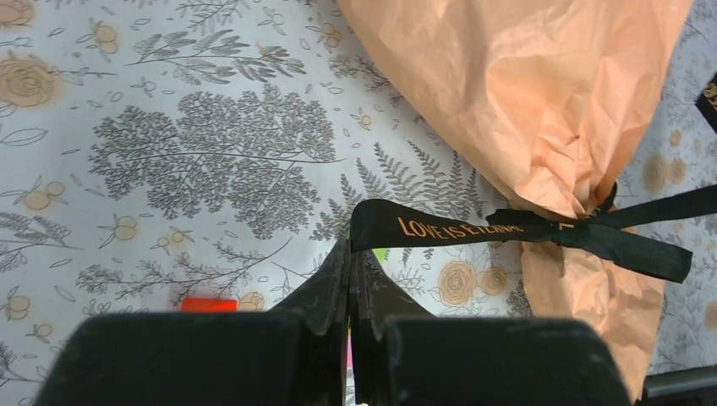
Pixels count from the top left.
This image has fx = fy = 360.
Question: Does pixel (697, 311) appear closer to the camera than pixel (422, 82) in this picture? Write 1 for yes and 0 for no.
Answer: 0

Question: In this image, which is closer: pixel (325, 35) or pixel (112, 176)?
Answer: pixel (112, 176)

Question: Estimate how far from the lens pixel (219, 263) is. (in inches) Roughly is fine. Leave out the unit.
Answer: 10

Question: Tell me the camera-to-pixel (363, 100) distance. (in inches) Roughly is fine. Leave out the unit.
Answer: 11

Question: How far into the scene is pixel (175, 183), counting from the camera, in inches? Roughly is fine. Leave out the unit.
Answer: 9

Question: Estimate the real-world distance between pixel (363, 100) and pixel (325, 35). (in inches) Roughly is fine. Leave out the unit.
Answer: 2

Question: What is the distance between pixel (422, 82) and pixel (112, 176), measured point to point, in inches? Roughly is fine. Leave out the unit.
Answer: 8

